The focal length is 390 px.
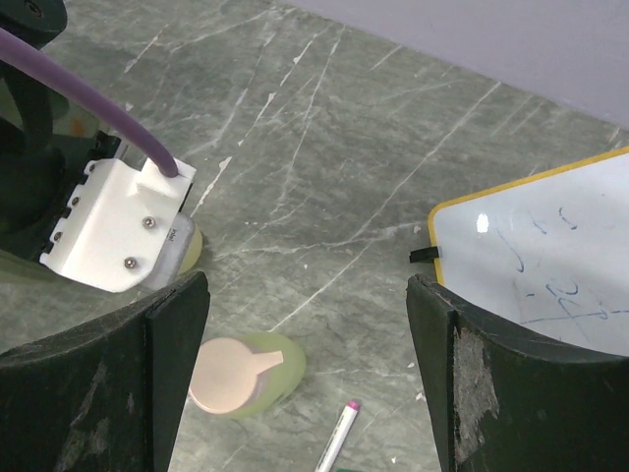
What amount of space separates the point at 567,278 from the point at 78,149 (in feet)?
1.297

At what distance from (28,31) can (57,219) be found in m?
0.099

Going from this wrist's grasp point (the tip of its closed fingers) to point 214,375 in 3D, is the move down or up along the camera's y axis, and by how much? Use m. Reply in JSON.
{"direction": "down", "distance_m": 0.076}

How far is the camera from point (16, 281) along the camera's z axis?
1.550 feet

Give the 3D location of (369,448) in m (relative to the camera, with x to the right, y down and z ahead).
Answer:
(0.048, 0.221, 0.393)

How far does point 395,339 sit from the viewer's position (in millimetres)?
427

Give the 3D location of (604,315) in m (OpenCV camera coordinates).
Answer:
(0.242, 0.070, 0.327)

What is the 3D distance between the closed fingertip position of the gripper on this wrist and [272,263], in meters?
0.320

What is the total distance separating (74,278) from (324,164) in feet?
1.225

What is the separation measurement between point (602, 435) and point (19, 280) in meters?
0.590

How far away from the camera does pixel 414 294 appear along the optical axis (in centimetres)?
13.8

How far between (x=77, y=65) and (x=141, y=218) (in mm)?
561

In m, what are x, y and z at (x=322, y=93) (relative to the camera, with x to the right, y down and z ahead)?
(0.001, -0.195, 0.542)

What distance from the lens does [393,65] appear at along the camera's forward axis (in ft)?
1.807

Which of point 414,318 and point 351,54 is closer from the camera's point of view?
point 414,318

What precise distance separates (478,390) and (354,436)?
358 mm

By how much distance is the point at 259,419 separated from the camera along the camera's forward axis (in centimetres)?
40.7

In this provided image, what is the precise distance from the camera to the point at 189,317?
12.4 cm

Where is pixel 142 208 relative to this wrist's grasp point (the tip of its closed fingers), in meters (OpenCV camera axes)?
(-0.079, -0.028, 0.026)

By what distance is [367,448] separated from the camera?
39.3cm

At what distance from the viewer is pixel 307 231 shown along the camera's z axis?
1.559ft

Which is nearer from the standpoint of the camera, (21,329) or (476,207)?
(476,207)

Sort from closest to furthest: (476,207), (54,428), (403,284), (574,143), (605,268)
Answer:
(54,428), (605,268), (476,207), (403,284), (574,143)

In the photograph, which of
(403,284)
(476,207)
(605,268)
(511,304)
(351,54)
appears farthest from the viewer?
(351,54)

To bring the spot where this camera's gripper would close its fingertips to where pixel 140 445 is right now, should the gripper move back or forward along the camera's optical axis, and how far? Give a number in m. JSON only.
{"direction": "back", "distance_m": 0.060}

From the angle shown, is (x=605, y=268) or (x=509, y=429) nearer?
(x=509, y=429)

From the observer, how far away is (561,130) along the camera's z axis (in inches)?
19.80
